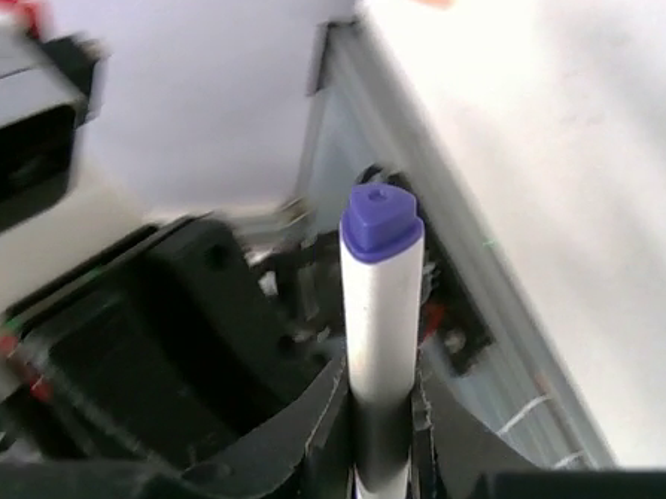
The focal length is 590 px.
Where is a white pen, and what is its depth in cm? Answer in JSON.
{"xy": [383, 228], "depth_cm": 9.4}
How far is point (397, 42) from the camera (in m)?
0.520
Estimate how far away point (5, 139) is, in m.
0.120
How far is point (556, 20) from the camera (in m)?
0.350
